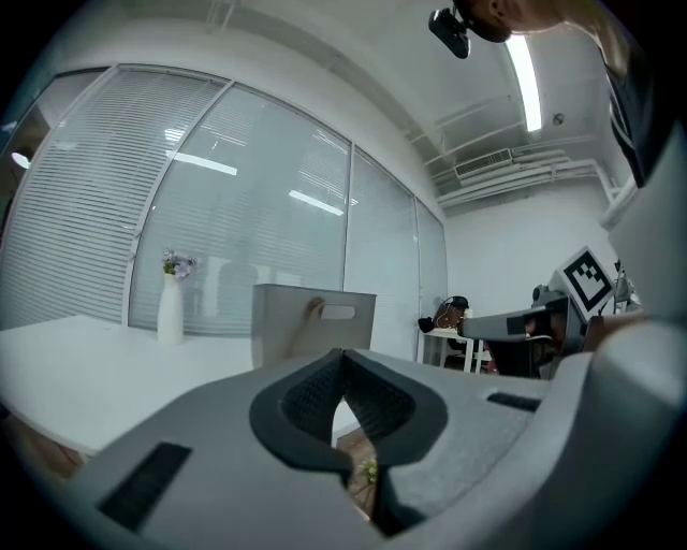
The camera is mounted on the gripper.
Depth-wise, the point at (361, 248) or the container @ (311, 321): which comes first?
The container @ (311, 321).
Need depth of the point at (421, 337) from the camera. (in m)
1.58 m.
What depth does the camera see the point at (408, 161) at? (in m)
2.01 m.
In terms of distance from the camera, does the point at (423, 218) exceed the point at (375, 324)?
Yes.
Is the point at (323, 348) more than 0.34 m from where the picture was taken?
No.
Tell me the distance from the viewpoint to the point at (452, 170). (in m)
2.35 m.
